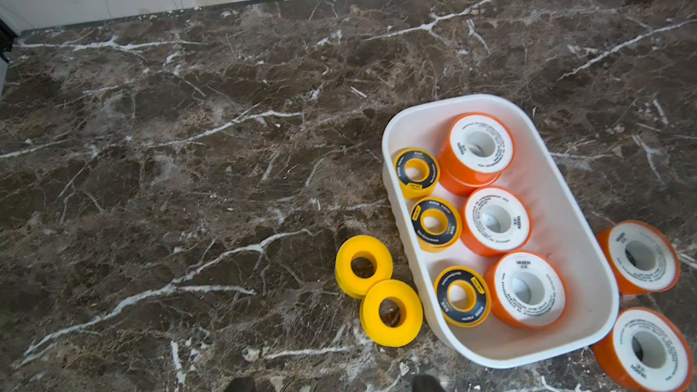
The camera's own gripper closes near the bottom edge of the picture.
<question>How far do the fingertips need to slide left or right to match up with the black-ringed yellow spool at (416, 168)?</question>
<answer>right 10.3 centimetres</answer>
<question>how much do we shift the wrist sideways to center the fingers on the white-faced orange spool at (497, 220)</question>
<answer>right 18.4 centimetres</answer>
<question>Horizontal alignment with the orange-rimmed roll at (642, 353) requires moving which way, left or right?</question>
<answer>right</answer>
<question>how much further forward from fingertips to the white-faced orange spool at (497, 220)</question>
<answer>roughly 23.5 centimetres</answer>
<question>Would the gripper still be short of the orange-rimmed roll at (642, 353) after advancing 10 centimetres in the direction it points? Yes or no?</question>
<answer>yes</answer>
